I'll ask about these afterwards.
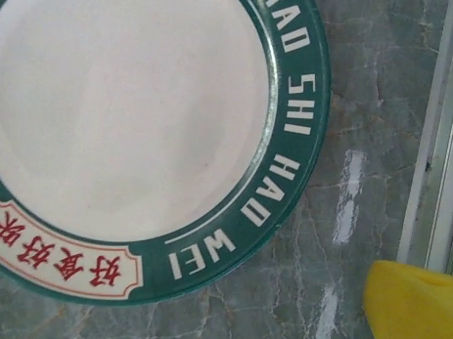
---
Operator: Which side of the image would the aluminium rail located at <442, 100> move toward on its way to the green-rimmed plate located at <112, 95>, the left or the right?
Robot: Left
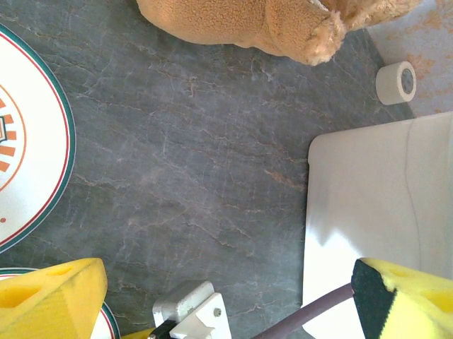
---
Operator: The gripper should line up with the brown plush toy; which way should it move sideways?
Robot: Right
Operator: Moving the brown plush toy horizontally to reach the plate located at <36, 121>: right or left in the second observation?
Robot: Left
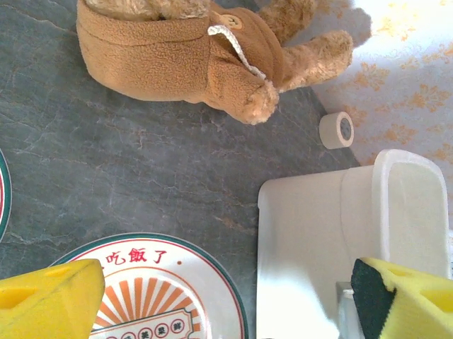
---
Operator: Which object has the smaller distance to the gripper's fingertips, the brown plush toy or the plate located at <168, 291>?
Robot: The brown plush toy
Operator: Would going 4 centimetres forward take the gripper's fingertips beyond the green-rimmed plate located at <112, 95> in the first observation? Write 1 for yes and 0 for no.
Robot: 0
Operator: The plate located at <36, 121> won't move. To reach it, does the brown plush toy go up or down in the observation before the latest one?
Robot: Down
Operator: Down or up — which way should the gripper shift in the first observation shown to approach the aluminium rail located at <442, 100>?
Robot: Up
